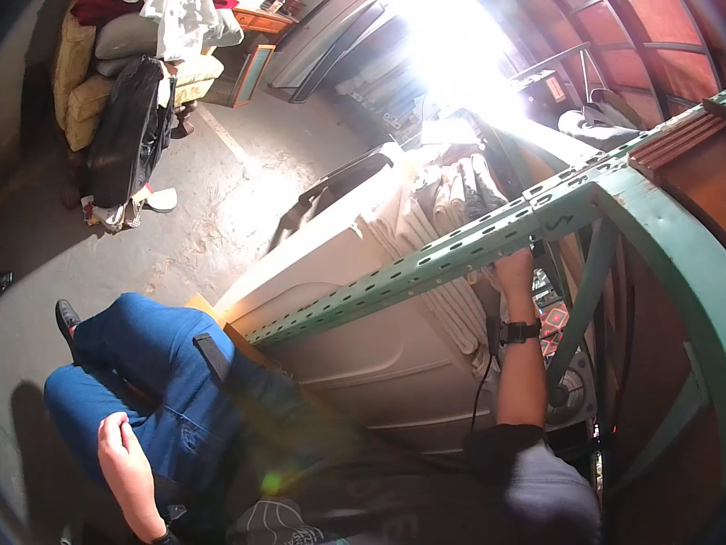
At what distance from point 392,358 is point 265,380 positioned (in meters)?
0.286

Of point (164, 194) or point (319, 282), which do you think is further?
point (164, 194)

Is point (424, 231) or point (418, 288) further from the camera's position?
point (424, 231)

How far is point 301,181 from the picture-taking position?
2.175 metres

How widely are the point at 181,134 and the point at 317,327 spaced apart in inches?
67.99

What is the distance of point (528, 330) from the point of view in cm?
41.4

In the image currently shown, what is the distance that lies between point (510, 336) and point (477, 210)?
228mm

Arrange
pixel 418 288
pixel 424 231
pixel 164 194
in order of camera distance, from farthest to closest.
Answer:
pixel 164 194 → pixel 424 231 → pixel 418 288

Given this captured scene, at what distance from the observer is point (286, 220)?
184.0 cm

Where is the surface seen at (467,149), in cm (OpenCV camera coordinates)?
(43.4, -50.7, 102.1)

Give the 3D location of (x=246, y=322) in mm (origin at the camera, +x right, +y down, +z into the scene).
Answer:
(-304, 132, 682)

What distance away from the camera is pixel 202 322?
446 millimetres

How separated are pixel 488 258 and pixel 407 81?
4.200 metres

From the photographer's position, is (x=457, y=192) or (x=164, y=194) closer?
(x=457, y=192)

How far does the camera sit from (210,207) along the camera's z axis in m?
1.395

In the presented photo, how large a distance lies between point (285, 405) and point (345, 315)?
0.191 metres

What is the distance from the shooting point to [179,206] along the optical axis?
3.993ft

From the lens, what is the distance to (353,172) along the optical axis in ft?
5.575

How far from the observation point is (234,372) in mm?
407

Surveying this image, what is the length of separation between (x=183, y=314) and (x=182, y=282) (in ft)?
2.719

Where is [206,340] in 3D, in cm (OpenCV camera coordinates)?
(-26.5, 11.7, 41.2)

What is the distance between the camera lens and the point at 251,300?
625mm

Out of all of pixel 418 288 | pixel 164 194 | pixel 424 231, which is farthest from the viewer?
pixel 164 194
